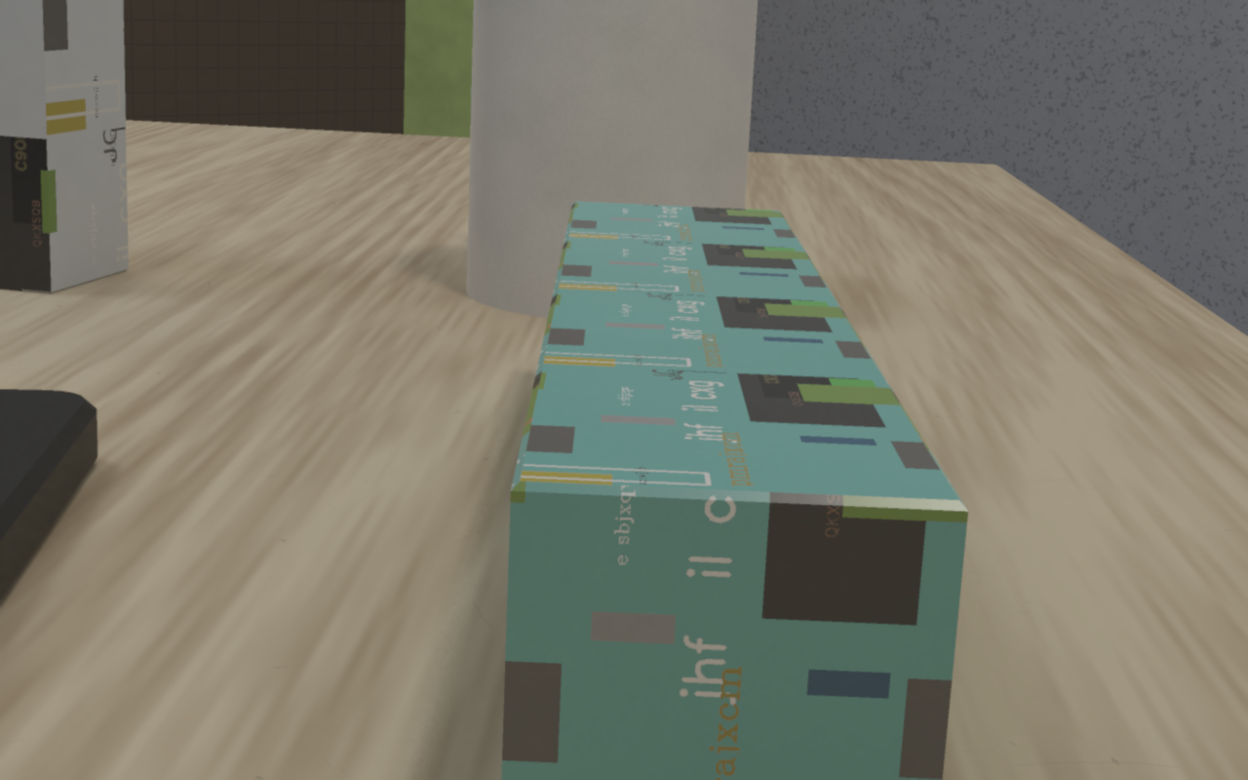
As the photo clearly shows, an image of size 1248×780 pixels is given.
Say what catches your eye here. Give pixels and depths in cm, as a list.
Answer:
- mug (598, 124): 43.7 cm

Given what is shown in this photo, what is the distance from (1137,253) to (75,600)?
149.04 inches

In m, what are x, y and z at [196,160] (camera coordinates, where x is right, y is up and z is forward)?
(-0.180, 0.097, 0.741)

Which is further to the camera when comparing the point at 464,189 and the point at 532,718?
the point at 464,189

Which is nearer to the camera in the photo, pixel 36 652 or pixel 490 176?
pixel 36 652

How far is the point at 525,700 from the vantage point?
0.173m

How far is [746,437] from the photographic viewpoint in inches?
7.39

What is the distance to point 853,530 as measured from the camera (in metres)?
0.169

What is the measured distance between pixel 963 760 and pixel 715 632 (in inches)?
2.06

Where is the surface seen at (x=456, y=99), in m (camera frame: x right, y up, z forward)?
(-0.171, 0.296, 1.799)

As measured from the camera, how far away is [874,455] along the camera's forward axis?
18.3cm

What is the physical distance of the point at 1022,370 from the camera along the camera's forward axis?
41.7 centimetres

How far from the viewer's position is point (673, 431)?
189mm

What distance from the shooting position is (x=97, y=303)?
0.443 metres

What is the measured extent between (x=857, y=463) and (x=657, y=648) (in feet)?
0.093

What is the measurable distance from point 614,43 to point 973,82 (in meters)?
3.798

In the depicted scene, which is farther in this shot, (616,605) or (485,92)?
(485,92)

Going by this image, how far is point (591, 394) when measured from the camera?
0.666 feet
